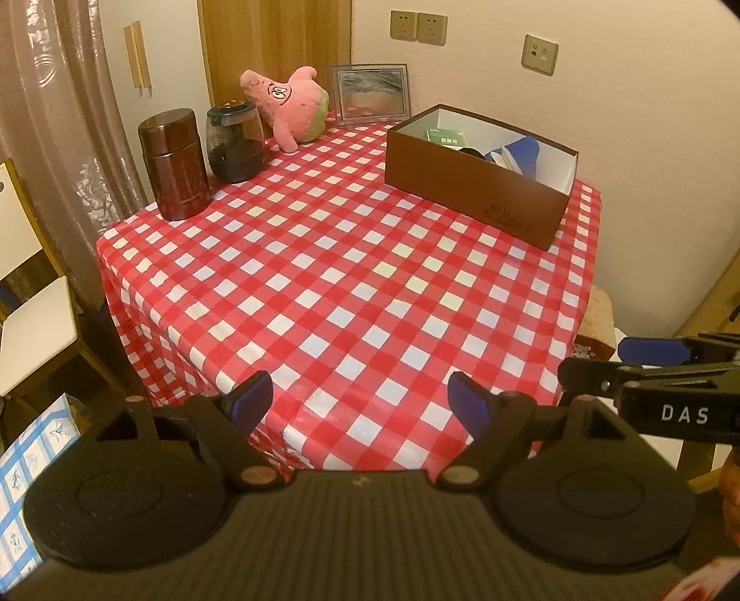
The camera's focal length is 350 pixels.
**Question:** What distance separates the spot at x=490, y=281 from the camera (m)?
**Answer:** 0.486 m

**Question:** If you measured straight from the spot at x=544, y=58 to the spot at x=418, y=159 with a ruler, what would you get (m)?
**Answer:** 0.463 m

**Question:** How far back from the lens is the spot at x=418, y=159 (m)?
**Answer:** 0.577 m

